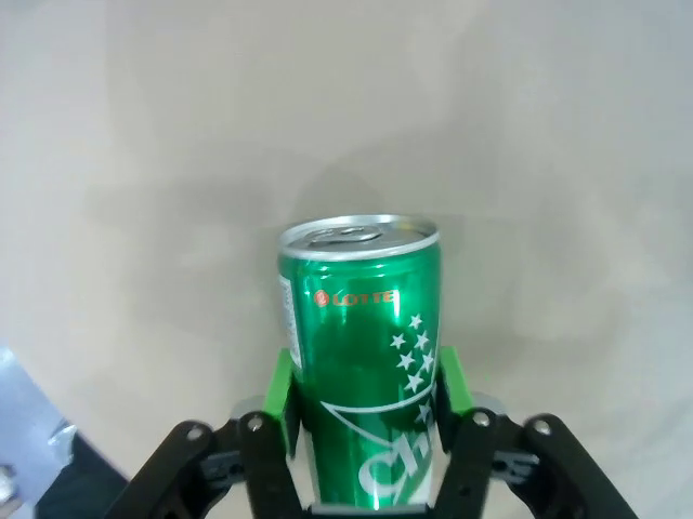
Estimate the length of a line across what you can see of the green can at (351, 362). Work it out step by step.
Physical span: about 4.6 cm
Endpoints: (293, 362), (436, 362)
Span in pixels = 436 - 293 = 143 px
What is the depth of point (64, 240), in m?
0.154
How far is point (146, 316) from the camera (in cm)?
16.3
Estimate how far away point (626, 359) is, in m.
0.158
